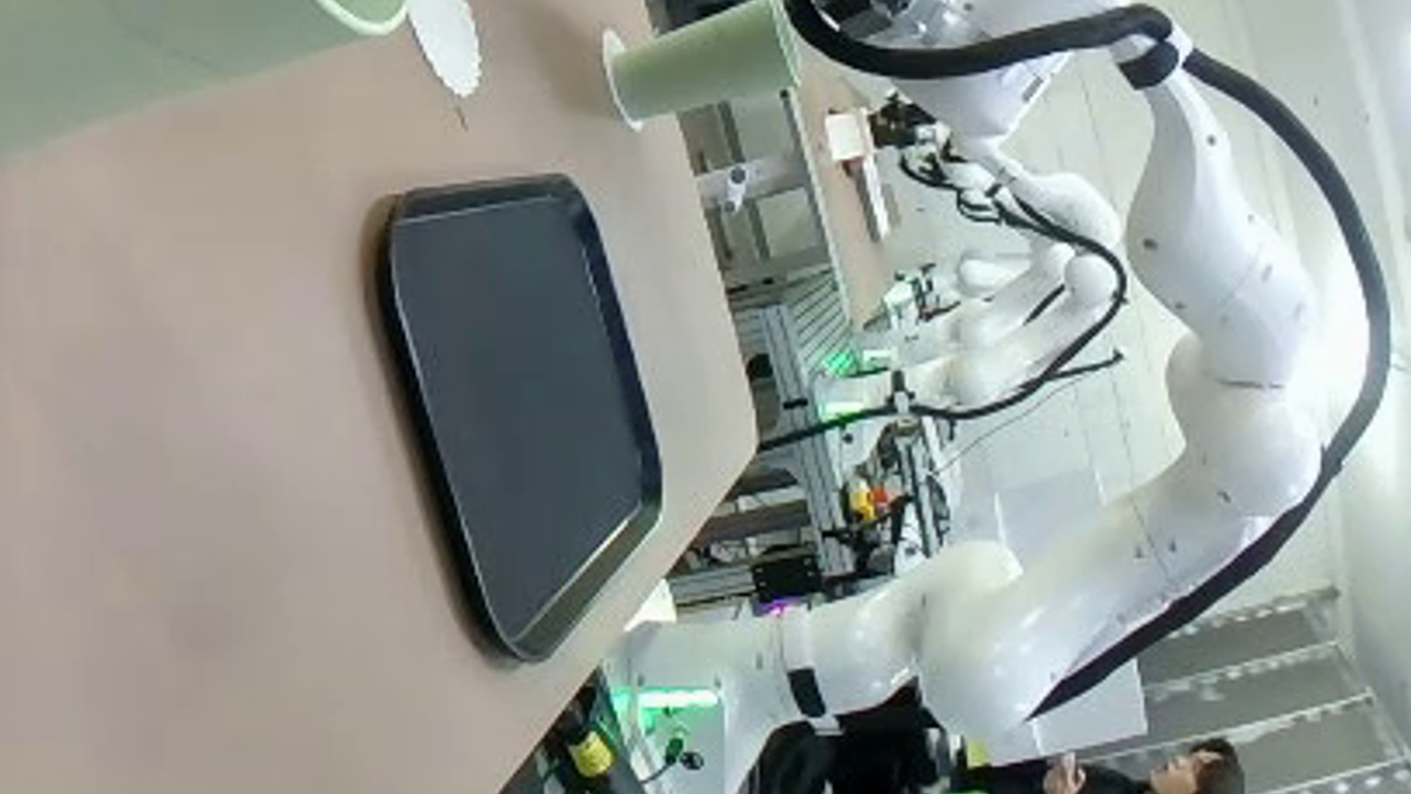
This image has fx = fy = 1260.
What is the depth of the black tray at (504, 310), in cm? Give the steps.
Physical size ≈ 26.0 cm
Edges: (466, 188), (585, 604)
Size in pixels = √((585 − 466)² + (604 − 188)²) = 433 px
Depth = focal length × physical size / size in pixels = 1260 × 26.0 / 433 = 75.7 cm
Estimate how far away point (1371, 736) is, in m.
4.140
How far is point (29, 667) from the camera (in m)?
0.357
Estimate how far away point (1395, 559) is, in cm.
408.5
